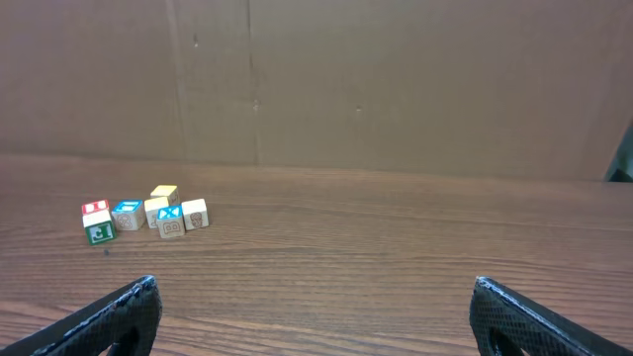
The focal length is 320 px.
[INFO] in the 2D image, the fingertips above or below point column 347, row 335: above
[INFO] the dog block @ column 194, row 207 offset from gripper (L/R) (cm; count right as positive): -16.6
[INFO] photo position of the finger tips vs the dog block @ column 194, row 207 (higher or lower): lower
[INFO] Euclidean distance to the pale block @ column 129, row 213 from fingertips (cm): 41.3
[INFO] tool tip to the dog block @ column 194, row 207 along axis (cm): 31.1
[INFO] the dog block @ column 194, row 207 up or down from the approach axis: down
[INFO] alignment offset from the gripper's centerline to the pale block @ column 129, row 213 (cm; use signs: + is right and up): (-24.9, -15.0)
